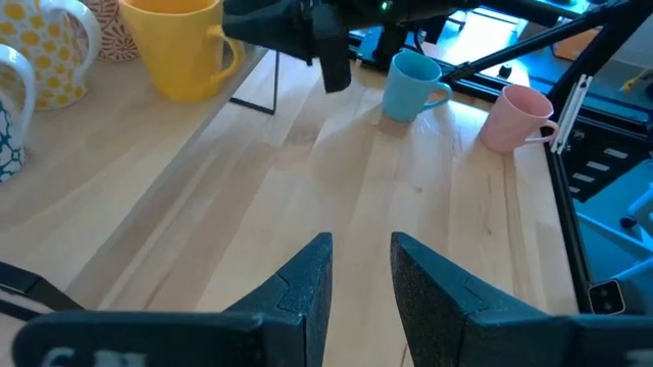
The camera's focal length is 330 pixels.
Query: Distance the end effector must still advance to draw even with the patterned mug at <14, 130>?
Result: 6.1 inches
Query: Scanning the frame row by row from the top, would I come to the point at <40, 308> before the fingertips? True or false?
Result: false
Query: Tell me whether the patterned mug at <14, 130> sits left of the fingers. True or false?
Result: true
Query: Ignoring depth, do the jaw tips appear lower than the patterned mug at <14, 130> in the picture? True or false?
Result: true
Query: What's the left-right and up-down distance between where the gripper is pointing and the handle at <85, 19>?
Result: left: 8.3 inches; up: 3.7 inches
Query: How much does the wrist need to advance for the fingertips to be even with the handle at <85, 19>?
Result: 8.0 inches
